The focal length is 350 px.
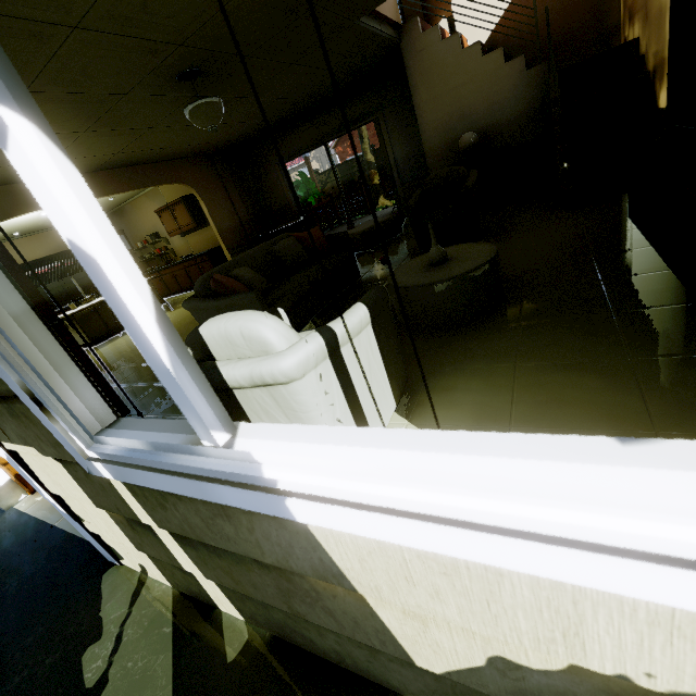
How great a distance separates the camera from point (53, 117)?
3709 millimetres

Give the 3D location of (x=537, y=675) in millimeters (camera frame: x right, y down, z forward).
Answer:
(313, 541, 575)

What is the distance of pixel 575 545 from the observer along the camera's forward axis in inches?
14.9

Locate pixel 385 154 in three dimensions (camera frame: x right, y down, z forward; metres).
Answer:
(0.82, -4.20, 7.57)

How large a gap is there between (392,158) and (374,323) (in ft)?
23.4

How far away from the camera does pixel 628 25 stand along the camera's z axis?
16.1 feet

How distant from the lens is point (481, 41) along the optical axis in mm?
5410

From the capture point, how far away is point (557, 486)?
0.38 m

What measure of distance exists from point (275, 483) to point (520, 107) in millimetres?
6937

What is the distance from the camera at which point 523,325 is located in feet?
7.44

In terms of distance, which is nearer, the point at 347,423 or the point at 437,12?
the point at 347,423

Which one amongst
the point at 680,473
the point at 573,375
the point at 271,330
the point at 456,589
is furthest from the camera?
the point at 573,375

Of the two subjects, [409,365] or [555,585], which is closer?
[555,585]

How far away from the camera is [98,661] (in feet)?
4.17

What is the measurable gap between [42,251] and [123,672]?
11646 mm

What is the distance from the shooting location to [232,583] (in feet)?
3.39

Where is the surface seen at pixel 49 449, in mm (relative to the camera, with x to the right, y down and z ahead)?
(-936, 319, 1091)

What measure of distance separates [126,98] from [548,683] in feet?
18.1

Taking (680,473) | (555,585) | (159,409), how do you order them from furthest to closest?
(159,409)
(555,585)
(680,473)

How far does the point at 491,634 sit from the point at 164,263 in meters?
11.8

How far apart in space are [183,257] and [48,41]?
7351 millimetres

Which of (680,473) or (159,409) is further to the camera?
(159,409)

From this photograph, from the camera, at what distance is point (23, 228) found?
836 cm
